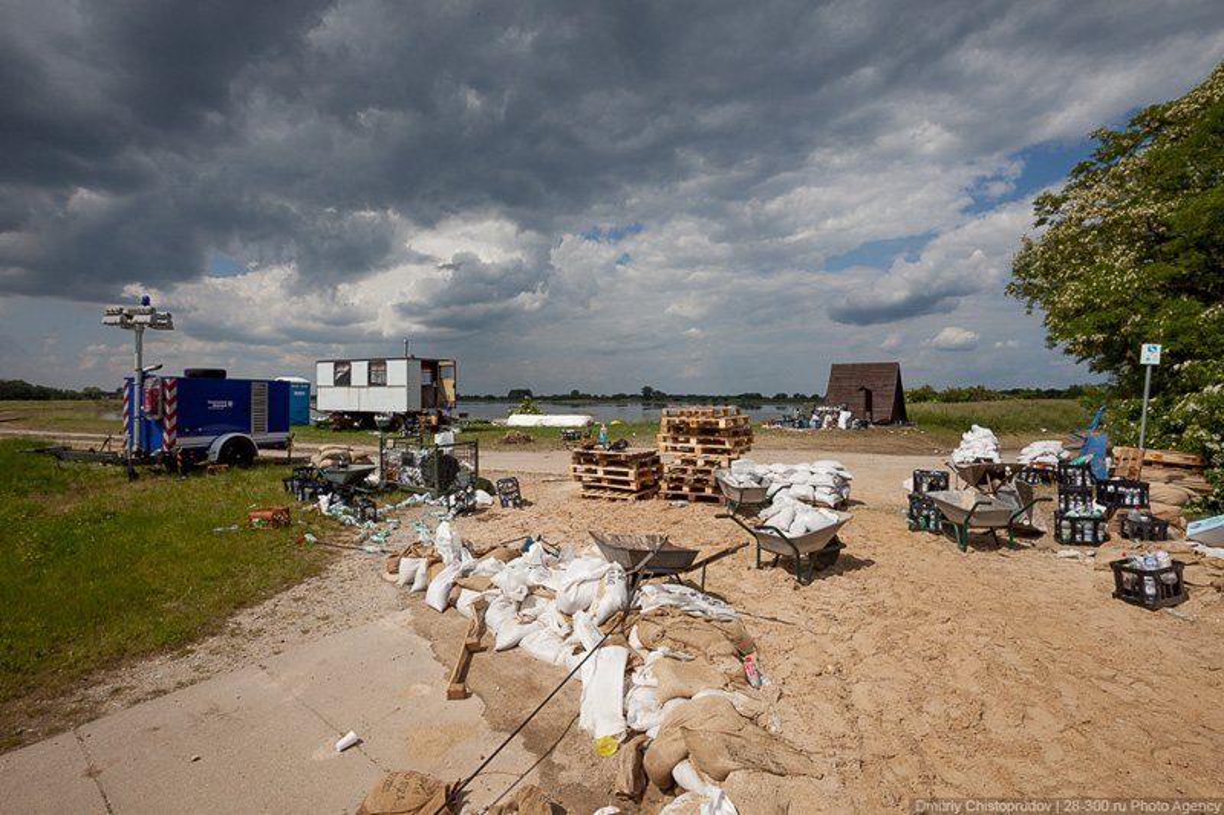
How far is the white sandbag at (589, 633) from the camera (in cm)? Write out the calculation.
Edges: (574, 614), (596, 645)
Physical size ~ 33.7 cm
Size in pixels = sqrt((596 - 574)**2 + (645 - 614)**2) = 38 px
Focal length ~ 570 px
Distance = focal length * physical size / size in pixels = 570 * 33.7 / 38 = 505.5 cm
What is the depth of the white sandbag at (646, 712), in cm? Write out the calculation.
Edges: (643, 685), (643, 732)
Physical size ~ 32.2 cm
Size in pixels = 732 - 685 = 47 px
Distance = focal length * physical size / size in pixels = 570 * 32.2 / 47 = 390.5 cm
